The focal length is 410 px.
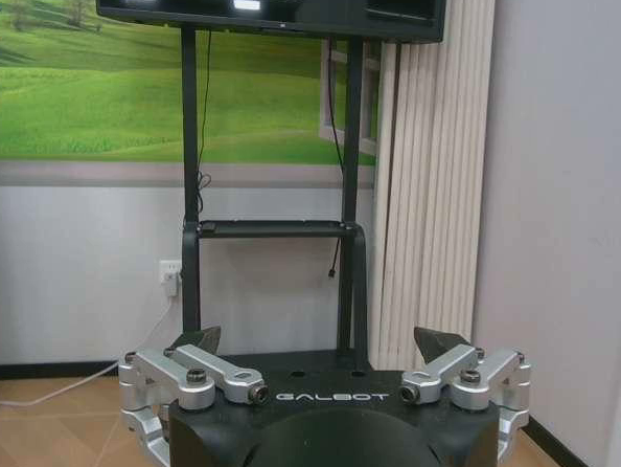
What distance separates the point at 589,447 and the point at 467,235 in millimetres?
690

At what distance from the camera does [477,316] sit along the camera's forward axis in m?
1.520

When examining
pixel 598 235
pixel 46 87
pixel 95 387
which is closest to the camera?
pixel 598 235

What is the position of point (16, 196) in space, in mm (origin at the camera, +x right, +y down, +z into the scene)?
(-976, -123, 1316)

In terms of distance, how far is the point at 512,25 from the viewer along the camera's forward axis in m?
1.301

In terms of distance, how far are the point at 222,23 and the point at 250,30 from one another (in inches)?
3.61

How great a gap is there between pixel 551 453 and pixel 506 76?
1.140m

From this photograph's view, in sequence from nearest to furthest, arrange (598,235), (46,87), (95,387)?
(598,235), (46,87), (95,387)

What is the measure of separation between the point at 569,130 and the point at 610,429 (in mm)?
753

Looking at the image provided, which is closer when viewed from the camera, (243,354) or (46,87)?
(46,87)

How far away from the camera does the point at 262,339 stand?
1549 millimetres

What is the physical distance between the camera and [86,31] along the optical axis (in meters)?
1.265

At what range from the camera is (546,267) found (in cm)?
118.6

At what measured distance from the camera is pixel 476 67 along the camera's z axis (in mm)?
1342

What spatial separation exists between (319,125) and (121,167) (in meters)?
0.687

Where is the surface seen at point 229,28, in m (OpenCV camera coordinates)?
(-0.230, -0.578, 1.154)

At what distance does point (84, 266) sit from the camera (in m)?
1.393

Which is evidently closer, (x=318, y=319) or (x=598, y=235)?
(x=598, y=235)

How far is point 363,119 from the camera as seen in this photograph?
4.770ft

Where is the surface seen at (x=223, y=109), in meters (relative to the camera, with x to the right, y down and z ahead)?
(-0.296, -0.416, 1.374)

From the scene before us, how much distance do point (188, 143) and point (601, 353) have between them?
125.0 centimetres

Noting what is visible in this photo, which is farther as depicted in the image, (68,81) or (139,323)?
(139,323)

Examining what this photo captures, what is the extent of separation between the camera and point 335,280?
1.552 m
